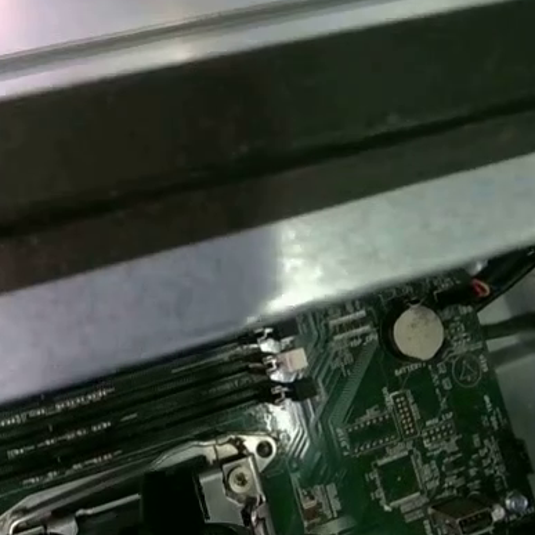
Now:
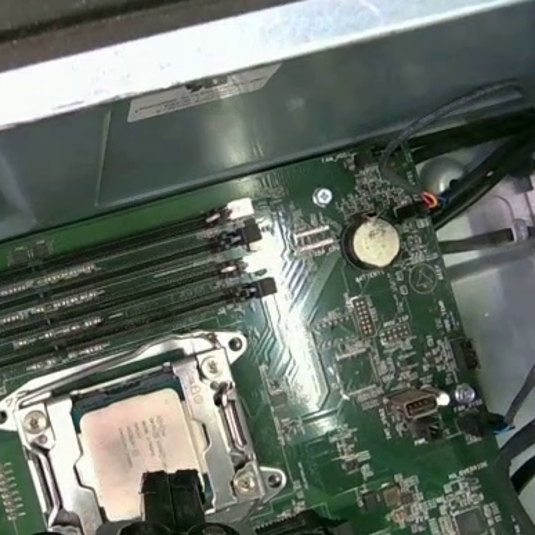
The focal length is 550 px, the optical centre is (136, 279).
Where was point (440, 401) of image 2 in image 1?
[496, 515]
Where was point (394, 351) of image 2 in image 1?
[438, 454]
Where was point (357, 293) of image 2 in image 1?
[397, 388]
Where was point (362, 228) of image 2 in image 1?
[404, 317]
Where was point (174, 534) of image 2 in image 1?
on the gripper
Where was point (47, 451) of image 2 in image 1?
out of view
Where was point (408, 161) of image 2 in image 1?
hidden
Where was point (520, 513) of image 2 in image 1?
out of view
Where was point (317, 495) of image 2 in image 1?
out of view
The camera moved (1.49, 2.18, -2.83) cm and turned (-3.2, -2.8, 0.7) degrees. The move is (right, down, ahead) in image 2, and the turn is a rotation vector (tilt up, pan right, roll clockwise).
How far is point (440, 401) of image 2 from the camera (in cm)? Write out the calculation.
Same point in image 1: (496, 515)
Lens distortion: too large to triangulate
Depth ≈ 21.2 cm
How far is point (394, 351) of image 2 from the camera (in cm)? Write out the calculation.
Same point in image 1: (438, 454)
Lens distortion: small
Corrected for the turn = (438, 454) rotated by (3.2, 2.8, -0.7) degrees = (471, 421)
Disparity in x = 471 − 394 = 77 px
Pixels from centre = 471 − 136 = 335 px
Depth = (focal length × move right − pixels from centre × move ahead) ÷ disparity = (550 × 1.49 − 335 × (-2.83)) ÷ 77 = (819.5 − (-948.05)) ÷ 77 = 1767.55 ÷ 77 = 23.0 cm
